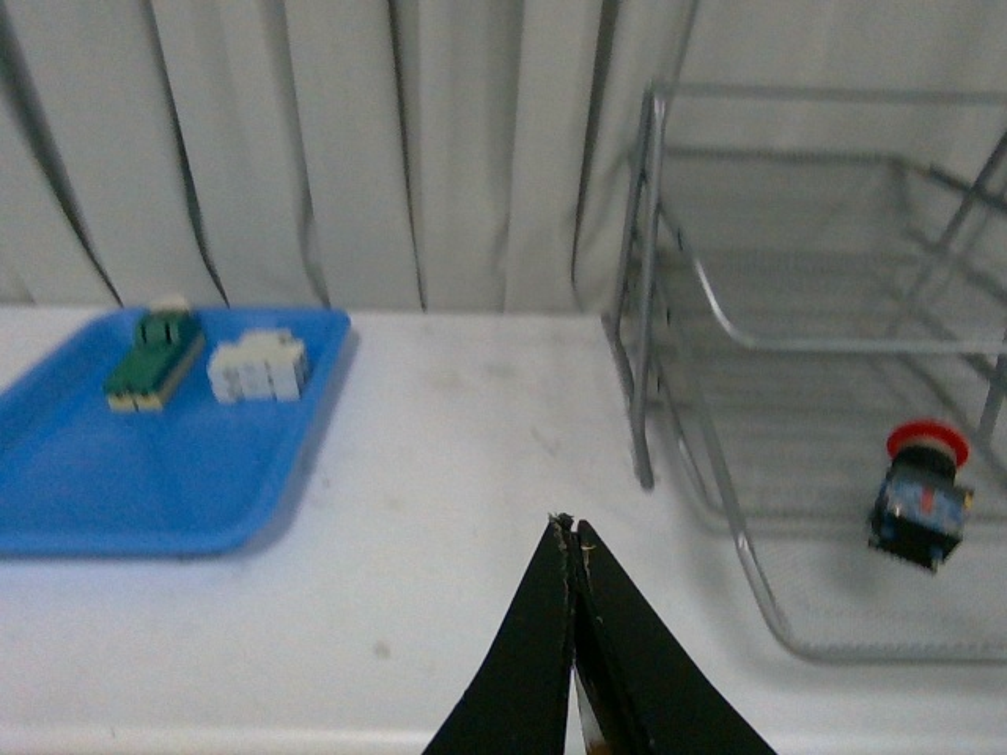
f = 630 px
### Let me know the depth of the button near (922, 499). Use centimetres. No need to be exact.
30 centimetres

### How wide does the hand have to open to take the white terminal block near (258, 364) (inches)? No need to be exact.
3 inches

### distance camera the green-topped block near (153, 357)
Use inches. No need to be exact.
22 inches

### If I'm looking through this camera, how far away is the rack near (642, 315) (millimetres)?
478 millimetres

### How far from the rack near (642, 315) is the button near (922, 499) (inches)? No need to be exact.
9 inches

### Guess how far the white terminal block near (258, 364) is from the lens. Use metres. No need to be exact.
0.54 metres

